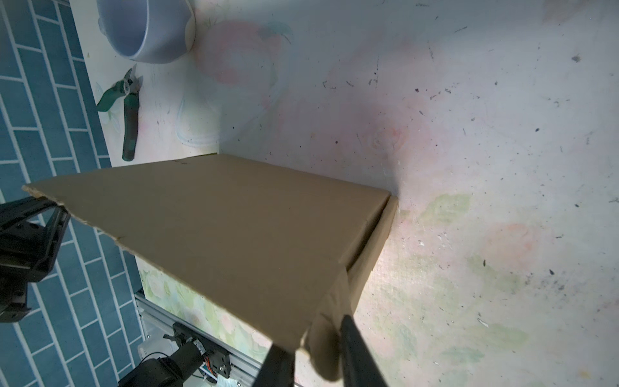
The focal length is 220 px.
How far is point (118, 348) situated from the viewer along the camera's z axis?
647mm

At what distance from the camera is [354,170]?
10.31 inches

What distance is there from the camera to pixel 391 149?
23.8 cm

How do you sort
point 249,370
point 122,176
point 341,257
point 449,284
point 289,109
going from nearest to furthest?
point 341,257, point 122,176, point 449,284, point 289,109, point 249,370

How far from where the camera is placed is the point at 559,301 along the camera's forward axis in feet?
0.657

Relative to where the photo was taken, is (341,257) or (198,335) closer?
(341,257)

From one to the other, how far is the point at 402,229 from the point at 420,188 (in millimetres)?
48

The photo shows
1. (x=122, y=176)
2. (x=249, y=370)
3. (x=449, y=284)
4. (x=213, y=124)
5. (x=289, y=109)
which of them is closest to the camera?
(x=122, y=176)

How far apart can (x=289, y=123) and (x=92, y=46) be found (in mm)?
529

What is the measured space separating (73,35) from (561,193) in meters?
0.940

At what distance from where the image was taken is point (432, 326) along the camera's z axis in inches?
10.25

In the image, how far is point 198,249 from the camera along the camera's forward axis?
0.354 feet

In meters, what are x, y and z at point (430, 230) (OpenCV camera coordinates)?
(0.126, 0.028, 0.238)

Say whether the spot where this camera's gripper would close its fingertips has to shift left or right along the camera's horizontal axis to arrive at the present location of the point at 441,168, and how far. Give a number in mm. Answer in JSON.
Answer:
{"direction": "right", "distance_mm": 129}

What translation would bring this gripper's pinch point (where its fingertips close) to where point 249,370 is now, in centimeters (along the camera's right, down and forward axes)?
(-13.9, 28.5, 37.0)

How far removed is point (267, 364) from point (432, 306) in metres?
0.250

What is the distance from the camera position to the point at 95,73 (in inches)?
19.29

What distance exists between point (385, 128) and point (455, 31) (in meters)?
0.093

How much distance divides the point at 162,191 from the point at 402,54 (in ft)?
0.803

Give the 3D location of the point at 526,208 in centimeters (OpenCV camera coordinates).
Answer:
(19.1, 0.4, 19.6)

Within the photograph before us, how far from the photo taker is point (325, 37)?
0.799 feet

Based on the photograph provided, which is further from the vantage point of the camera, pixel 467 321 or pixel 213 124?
pixel 213 124

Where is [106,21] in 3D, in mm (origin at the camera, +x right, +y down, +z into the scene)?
(-288, -235, 303)

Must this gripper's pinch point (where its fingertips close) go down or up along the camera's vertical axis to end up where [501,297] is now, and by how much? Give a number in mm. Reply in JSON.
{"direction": "down", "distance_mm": 39}

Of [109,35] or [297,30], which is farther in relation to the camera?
[109,35]

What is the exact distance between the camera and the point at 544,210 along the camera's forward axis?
0.191 m

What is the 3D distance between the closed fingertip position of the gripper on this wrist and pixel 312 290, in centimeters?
1.7
